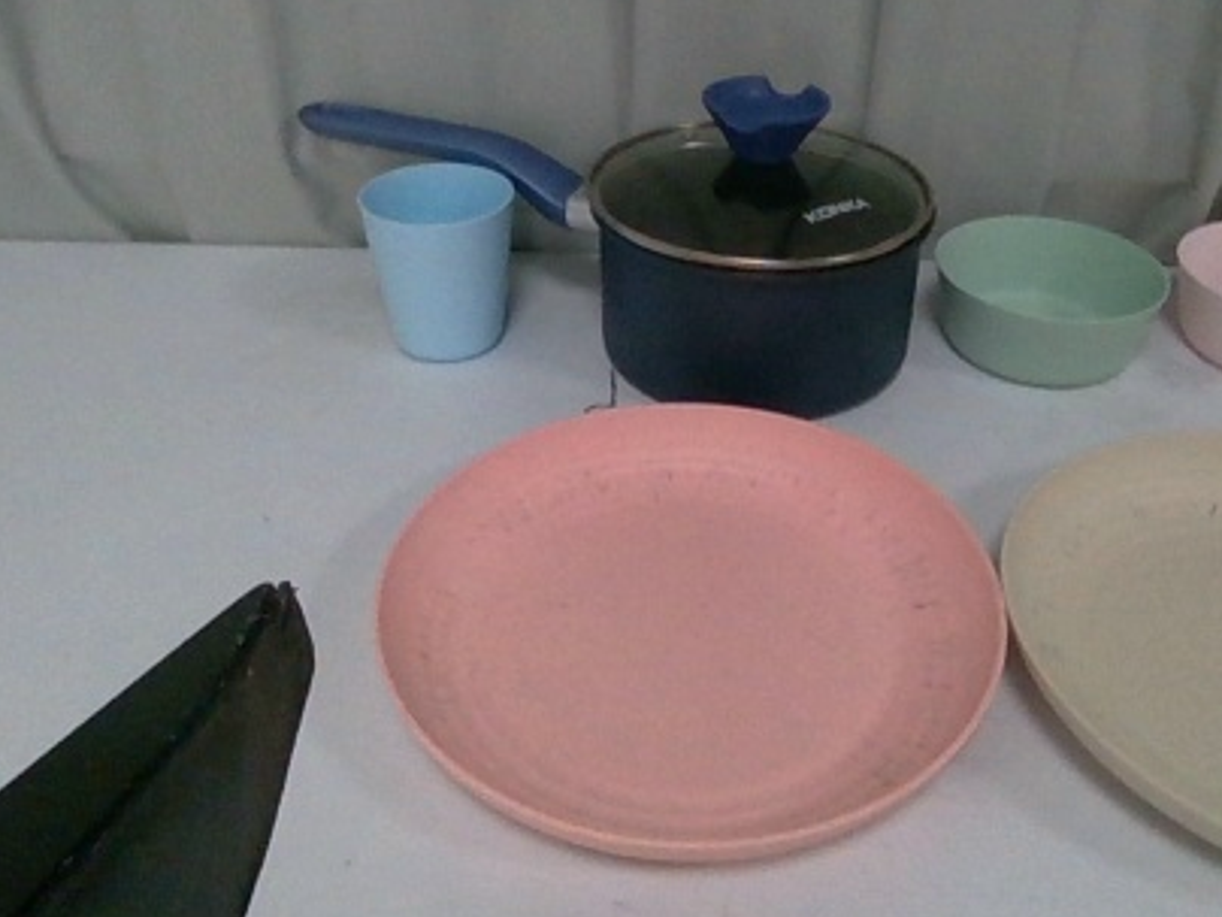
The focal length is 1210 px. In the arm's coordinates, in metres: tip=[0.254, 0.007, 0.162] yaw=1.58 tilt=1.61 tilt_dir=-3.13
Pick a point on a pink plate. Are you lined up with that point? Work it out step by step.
Pink plate: pixel (691, 624)
Where the gripper would land if it went straight down: below the picture
Offset right in the picture ≈ 0.011 m
Offset up in the picture ≈ 0.277 m
Picture right, in the arm's axes = (cos(yaw), sin(yaw)) = (cos(1.58), sin(1.58)) = (-0.009, 1.000)
Picture up, in the arm's axes = (-sin(yaw), cos(yaw)) = (-1.000, -0.009)
Move = offset right · picture right + offset up · picture up = 0.011 · (-0.009, 1.000) + 0.277 · (-1.000, -0.009) = (-0.277, 0.009) m
New position = tip + move = (0.254, 0.007) + (-0.277, 0.009) = (-0.023, 0.016) m
Distance to move = √((-0.277)² + 0.009²) = 0.277 m
Lined up (within 0.02 m)? 0.277 ≥ 0.02, so no
